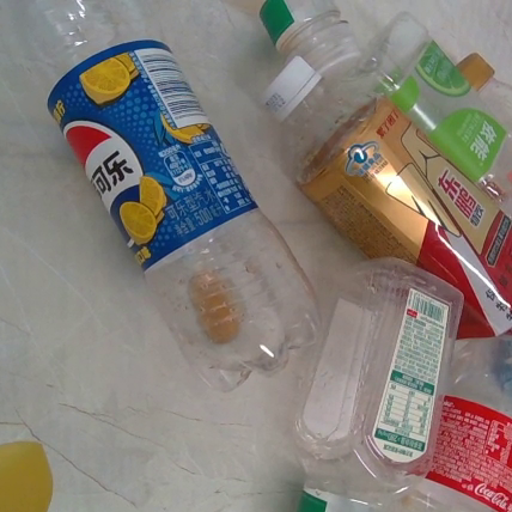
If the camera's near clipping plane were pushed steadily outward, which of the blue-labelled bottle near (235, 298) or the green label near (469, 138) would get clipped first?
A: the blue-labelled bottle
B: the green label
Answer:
A
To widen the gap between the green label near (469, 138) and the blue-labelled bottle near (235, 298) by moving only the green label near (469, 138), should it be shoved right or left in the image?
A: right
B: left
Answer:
A
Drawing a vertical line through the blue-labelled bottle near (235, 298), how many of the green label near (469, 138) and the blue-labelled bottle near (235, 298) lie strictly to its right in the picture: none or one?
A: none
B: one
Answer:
B
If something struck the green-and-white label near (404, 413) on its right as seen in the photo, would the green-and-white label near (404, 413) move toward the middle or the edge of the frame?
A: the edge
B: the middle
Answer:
B
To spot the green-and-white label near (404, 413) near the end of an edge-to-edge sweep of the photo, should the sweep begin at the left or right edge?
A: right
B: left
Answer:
B
